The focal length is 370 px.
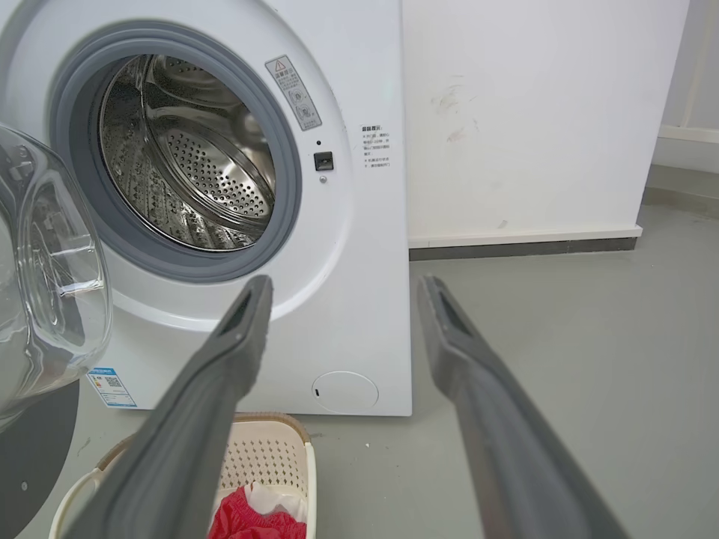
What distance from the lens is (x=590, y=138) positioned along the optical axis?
3.173 feet

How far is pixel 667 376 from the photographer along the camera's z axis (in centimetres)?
72.9

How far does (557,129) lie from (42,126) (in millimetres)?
1065

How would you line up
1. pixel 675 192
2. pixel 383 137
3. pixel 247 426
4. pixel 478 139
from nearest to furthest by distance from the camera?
1. pixel 383 137
2. pixel 247 426
3. pixel 478 139
4. pixel 675 192

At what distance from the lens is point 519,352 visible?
2.694 feet

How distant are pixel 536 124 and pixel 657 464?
768mm

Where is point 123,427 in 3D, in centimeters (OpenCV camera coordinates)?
(-48.3, 32.5, 72.3)

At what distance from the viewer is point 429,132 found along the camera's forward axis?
976mm

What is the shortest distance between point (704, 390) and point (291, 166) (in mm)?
835

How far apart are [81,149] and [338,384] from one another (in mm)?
533

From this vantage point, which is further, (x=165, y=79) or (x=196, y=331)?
(x=165, y=79)

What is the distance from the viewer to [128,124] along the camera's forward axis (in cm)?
74.4

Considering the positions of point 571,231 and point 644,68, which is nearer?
point 644,68

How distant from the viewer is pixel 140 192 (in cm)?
75.8

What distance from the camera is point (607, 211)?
106.1 cm

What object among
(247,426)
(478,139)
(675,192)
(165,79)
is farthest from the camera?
(675,192)

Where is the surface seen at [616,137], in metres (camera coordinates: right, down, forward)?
(0.651, -0.337, 0.963)

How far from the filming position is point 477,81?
91.2 cm

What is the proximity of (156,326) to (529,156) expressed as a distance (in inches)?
37.97

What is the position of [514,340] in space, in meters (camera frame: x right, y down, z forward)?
(0.345, 0.160, 0.854)

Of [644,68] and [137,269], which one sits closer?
[137,269]

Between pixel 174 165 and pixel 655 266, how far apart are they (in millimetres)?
1286

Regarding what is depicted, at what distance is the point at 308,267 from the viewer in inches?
21.10
